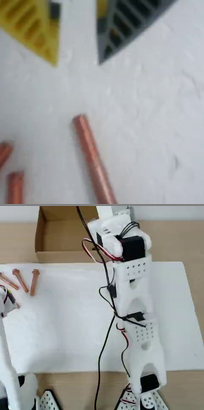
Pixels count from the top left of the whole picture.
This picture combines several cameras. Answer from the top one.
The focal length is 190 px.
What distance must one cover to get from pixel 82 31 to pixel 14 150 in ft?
0.523

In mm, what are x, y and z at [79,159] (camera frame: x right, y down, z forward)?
(-26, 66, 222)

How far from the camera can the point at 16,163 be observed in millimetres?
214

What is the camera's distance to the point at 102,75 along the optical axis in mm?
229

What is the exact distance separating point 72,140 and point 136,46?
0.135 meters

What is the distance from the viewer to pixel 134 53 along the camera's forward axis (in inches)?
9.21

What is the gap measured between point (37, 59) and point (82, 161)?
130 mm

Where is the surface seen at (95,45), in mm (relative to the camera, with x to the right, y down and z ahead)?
(-8, -67, 229)

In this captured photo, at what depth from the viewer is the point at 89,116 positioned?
22.5 centimetres

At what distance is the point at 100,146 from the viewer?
0.738ft

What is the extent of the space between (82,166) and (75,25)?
0.166 meters

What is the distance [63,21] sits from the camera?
0.737 ft

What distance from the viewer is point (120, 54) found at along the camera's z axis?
0.760 feet

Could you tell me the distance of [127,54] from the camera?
233 millimetres

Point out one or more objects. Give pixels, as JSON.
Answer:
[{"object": "bolts", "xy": [92, 161]}]
